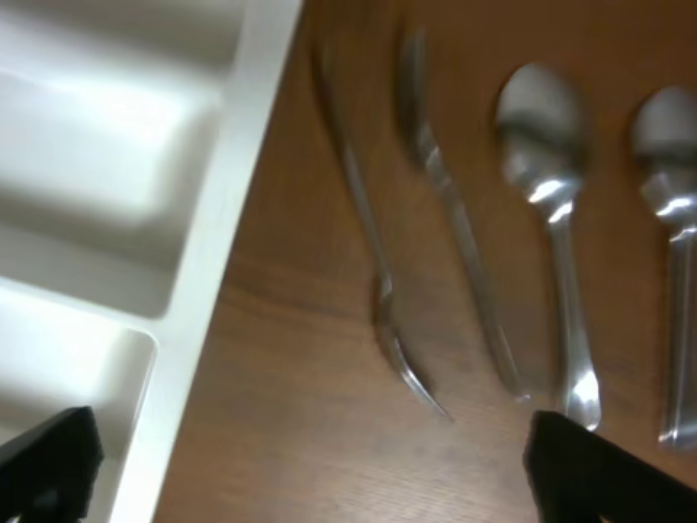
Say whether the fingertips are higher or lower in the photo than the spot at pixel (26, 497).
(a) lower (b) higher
b
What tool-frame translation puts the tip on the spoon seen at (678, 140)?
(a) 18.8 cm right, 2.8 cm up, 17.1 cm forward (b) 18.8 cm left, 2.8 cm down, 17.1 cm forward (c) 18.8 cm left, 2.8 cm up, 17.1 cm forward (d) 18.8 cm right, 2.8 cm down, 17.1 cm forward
a
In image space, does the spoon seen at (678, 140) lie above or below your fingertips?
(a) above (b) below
a
